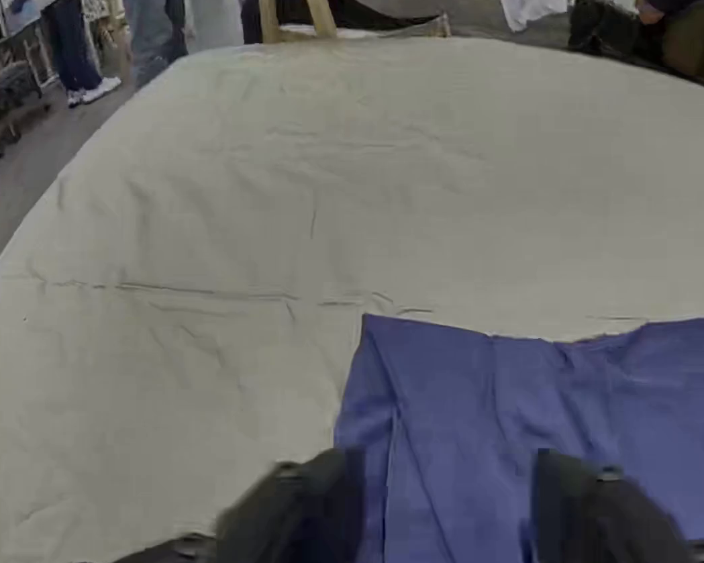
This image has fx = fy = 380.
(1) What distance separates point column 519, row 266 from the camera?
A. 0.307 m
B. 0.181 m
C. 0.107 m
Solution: A. 0.307 m
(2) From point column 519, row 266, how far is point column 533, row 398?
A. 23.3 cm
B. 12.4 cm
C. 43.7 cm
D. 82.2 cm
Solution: B. 12.4 cm
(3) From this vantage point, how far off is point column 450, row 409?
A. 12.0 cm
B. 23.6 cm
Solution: B. 23.6 cm
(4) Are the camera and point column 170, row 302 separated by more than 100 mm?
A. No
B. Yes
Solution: B. Yes
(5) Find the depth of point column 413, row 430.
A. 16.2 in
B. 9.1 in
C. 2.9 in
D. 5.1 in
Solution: B. 9.1 in
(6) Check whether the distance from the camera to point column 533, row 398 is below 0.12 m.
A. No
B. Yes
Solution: A. No
